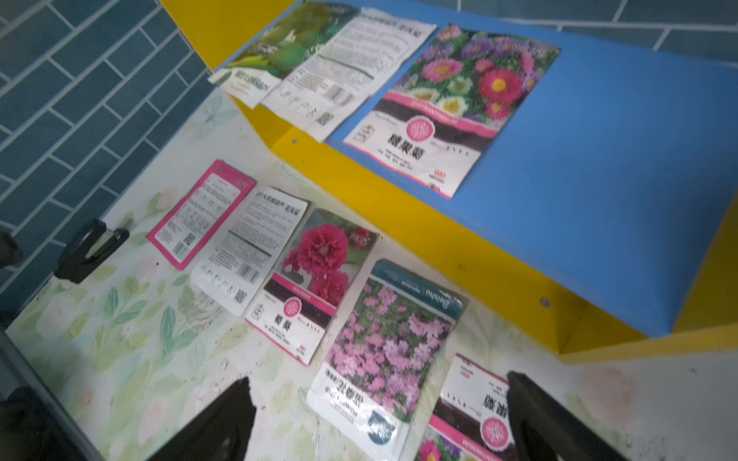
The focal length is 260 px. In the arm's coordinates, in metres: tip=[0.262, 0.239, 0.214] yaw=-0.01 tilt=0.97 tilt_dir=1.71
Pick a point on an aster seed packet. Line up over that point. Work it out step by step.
Aster seed packet: at (365, 389)
Spot straight below the gripper: (414, 388)
Offset right in the image ≈ -0.053 m
Offset up in the image ≈ -0.002 m
Image right, in the arm's axes = (cos(yaw), sin(yaw)) = (cos(-0.01), sin(-0.01)) = (1.000, -0.010)
Image up, in the arm's axes = (-sin(yaw), cos(yaw)) = (0.010, 1.000)
Move = offset right · image right + offset up · image up = -0.053 · (1.000, -0.010) + (-0.002) · (0.010, 1.000) = (-0.053, -0.001) m
Goal = tip + move = (0.262, 0.239) + (-0.053, -0.001) = (0.209, 0.238) m
Distance to move = √((-0.053)² + (-0.001)²) = 0.053 m
Lined up before moving (within 0.02 m)? 0.053 ≥ 0.02, so no
